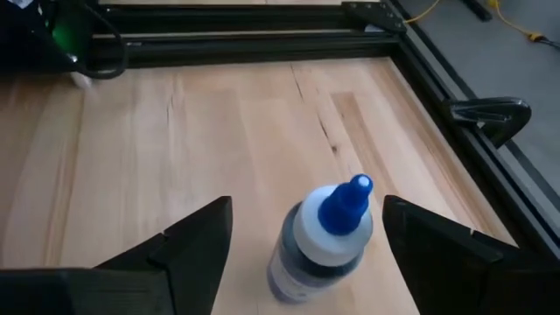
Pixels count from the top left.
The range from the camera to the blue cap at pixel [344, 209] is 0.091 metres.
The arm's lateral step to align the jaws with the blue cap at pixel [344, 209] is 0.009 metres right.
